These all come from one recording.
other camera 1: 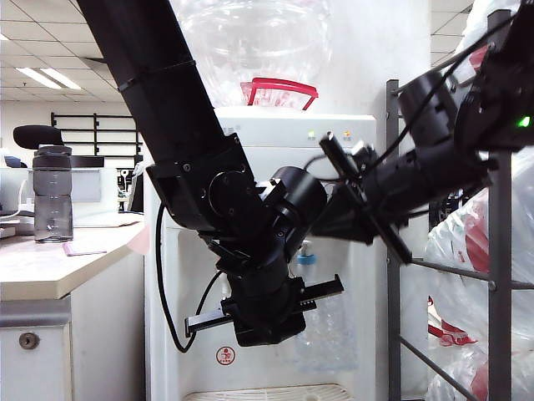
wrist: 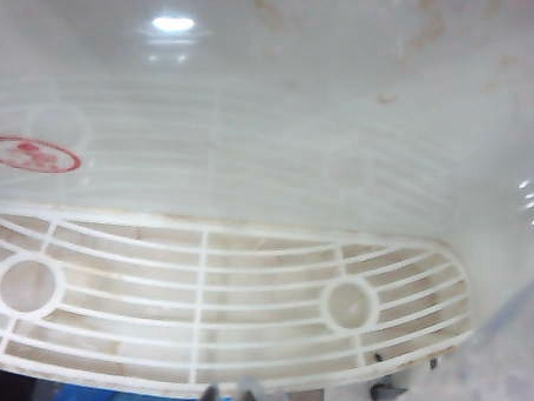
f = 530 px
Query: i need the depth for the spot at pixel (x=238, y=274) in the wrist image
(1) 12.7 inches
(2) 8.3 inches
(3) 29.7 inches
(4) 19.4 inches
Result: 2
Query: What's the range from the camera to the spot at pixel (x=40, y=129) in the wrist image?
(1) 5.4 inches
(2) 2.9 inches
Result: 1
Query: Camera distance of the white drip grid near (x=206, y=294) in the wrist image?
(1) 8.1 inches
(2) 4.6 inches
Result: 1
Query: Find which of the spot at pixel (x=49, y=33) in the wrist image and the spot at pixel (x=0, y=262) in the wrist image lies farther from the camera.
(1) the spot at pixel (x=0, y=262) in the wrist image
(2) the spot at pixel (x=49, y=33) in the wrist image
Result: 1
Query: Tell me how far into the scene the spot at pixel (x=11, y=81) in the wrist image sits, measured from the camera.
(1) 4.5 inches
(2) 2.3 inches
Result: 1
